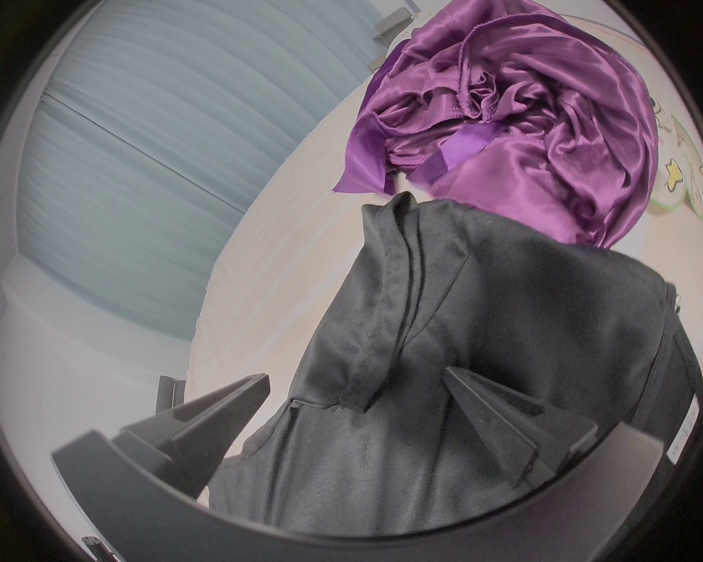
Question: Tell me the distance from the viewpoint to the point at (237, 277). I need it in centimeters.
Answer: It's roughly 43.9 centimeters from the lens.

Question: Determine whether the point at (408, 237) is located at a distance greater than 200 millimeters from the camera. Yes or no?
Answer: No

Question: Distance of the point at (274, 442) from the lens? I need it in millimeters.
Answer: The point at (274, 442) sits about 127 millimeters away.

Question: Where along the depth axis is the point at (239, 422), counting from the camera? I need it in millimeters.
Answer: Around 60 millimeters.

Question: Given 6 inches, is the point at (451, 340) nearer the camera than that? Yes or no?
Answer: Yes

